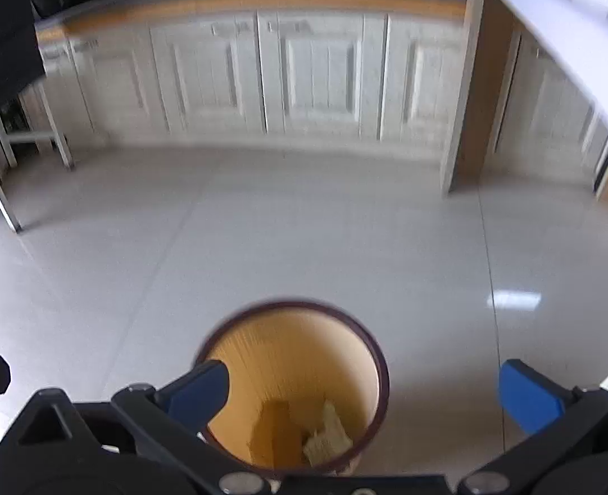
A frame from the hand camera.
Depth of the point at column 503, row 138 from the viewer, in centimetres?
That's 108.9 cm.

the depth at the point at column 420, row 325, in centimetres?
Approximately 82.1 cm.

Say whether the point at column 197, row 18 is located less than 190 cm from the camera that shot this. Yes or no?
yes

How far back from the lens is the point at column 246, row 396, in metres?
Roughly 0.637 m from the viewpoint.

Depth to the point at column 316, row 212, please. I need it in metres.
Maybe 1.086 m.

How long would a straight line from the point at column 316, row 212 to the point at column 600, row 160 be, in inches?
Roughly 35.0 in.

